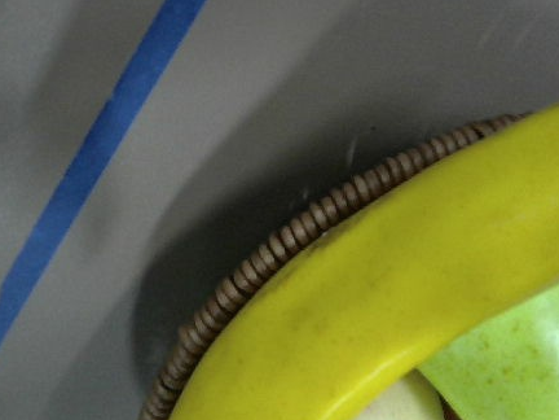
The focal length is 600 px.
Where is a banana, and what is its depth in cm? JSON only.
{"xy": [523, 209], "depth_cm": 12.5}
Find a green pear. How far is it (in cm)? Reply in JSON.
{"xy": [527, 377], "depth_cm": 15.7}
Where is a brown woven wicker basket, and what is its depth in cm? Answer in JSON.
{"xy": [365, 187], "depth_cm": 15.5}
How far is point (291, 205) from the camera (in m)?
0.20
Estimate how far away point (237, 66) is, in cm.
16.9
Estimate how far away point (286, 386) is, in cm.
13.7
